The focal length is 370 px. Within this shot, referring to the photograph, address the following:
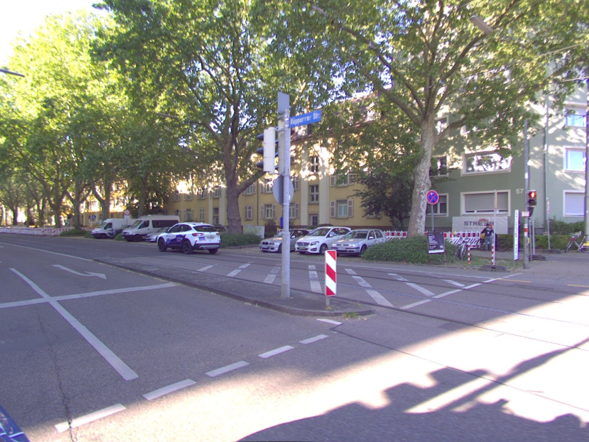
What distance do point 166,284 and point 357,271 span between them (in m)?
6.72

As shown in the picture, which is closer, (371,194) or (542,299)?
(542,299)

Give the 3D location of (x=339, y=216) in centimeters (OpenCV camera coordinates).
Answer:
(428, -42, 3564)

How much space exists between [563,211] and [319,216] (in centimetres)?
1923

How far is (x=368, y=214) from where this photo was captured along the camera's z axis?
33.1m

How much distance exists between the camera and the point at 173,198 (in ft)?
185

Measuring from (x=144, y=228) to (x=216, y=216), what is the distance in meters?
14.4

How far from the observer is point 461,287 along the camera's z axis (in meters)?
9.41

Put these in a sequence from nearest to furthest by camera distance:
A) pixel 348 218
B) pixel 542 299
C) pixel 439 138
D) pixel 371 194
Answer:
pixel 542 299 < pixel 439 138 < pixel 371 194 < pixel 348 218

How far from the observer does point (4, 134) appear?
43.2 m

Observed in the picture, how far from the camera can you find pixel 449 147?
2802cm

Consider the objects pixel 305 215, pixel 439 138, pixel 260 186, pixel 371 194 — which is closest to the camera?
pixel 439 138

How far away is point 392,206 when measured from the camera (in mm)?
26587

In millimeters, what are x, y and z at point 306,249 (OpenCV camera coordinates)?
(647, 1519, 20548)

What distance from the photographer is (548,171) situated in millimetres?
24851

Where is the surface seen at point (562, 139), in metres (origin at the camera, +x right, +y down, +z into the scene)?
(17.72, -5.23, 25.18)

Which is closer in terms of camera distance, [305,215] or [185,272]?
[185,272]

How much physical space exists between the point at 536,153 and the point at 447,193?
5926mm

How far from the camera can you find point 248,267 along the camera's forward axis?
14021 millimetres

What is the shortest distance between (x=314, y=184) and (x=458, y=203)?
14097mm

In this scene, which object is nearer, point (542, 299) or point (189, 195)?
point (542, 299)

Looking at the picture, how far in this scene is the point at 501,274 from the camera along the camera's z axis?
13.3m

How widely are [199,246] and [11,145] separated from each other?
4336 cm
